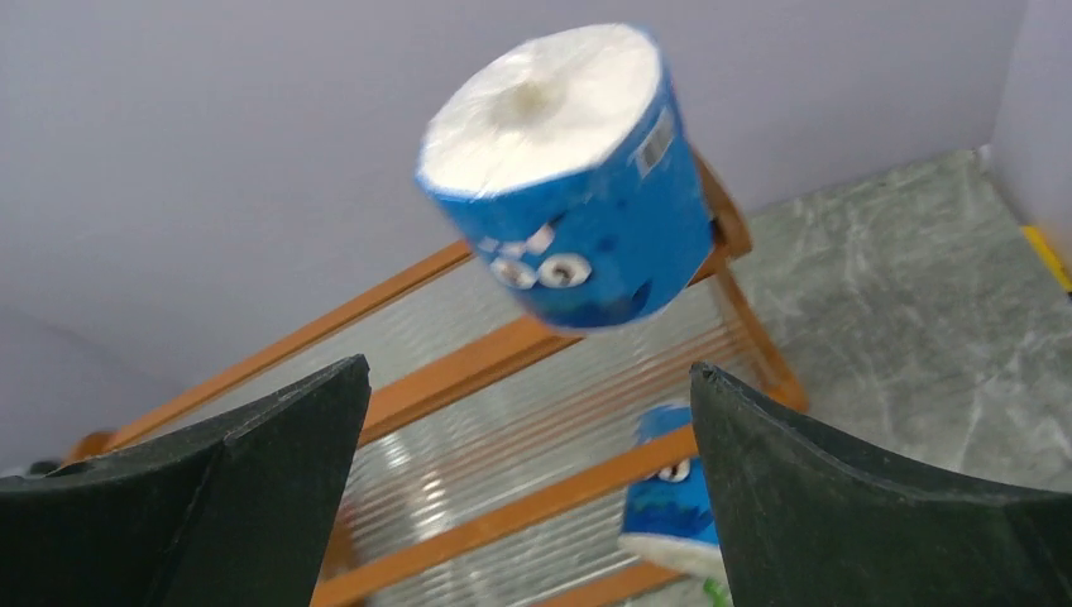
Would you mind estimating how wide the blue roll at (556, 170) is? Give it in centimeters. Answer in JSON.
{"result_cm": 10.2}

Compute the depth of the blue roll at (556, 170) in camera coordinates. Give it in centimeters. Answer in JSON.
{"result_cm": 19.6}

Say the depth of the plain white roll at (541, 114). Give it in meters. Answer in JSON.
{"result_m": 0.217}

